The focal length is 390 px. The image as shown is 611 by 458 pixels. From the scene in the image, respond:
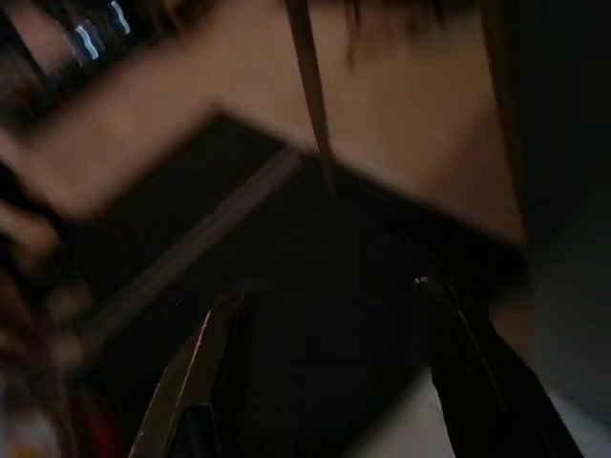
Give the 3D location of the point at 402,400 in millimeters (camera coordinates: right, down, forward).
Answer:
(211, 397, 837)

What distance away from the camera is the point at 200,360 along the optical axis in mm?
76

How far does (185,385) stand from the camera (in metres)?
0.071

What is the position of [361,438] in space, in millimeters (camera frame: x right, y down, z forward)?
(120, 475, 825)

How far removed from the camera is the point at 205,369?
2.91 inches

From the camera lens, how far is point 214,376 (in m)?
0.073

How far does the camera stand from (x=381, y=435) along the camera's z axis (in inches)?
32.15

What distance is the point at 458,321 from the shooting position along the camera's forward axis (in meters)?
0.086

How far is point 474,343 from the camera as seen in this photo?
0.080m

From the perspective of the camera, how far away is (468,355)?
0.262 ft

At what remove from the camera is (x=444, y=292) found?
95 millimetres
